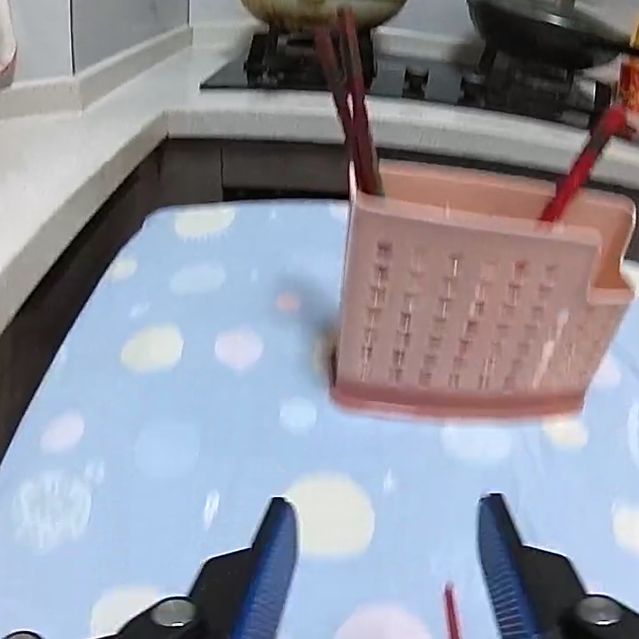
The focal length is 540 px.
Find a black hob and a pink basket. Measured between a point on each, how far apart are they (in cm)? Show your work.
Black hob: pixel (503, 83), depth ≈ 89.3 cm
Pink basket: pixel (473, 309), depth ≈ 30.6 cm
Difference in the image plane ≈ 52.2 cm
Depth difference = 89.3 - 30.6 = 58.7 cm
Total distance = √(difference in the image plane² + depth difference²) = √(52.2² + 58.7²) = 78.6 cm
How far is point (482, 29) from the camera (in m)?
0.855
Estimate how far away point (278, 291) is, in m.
0.435
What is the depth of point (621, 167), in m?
0.715
